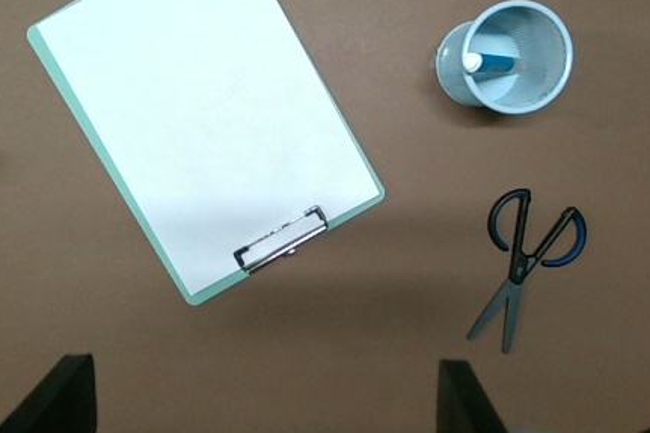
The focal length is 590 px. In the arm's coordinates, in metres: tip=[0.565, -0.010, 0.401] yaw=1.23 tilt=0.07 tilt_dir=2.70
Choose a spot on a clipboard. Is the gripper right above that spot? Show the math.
Clipboard: at (180, 67)
Where the gripper would land: (292, 203)
Offset right in the picture ≈ -0.105 m
Offset up in the picture ≈ 0.131 m
Picture right, in the arm's axes = (cos(yaw), sin(yaw)) = (cos(1.23), sin(1.23)) = (0.334, 0.942)
Picture up, in the arm's axes = (-sin(yaw), cos(yaw)) = (-0.942, 0.334)
Move = offset right * picture right + offset up * picture up = -0.105 * (0.334, 0.942) + 0.131 * (-0.942, 0.334) = (-0.158, -0.055) m
Goal = tip + move = (0.565, -0.010) + (-0.158, -0.055) = (0.407, -0.065) m
Distance to move = sqrt((-0.158)^2 + (-0.055)^2) = 0.167 m
Lined up (within 0.02 m)? 0.167 >= 0.02, so no
